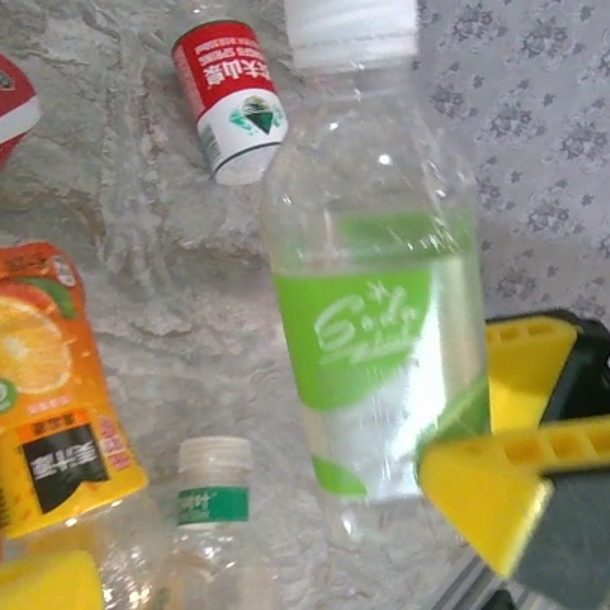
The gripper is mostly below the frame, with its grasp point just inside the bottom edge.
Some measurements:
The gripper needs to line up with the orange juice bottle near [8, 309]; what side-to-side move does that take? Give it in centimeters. left by 16.4cm
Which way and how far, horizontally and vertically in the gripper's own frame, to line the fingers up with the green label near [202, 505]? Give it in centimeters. left by 10.0cm and down by 13.2cm
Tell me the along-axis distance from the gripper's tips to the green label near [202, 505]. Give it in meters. 0.180m
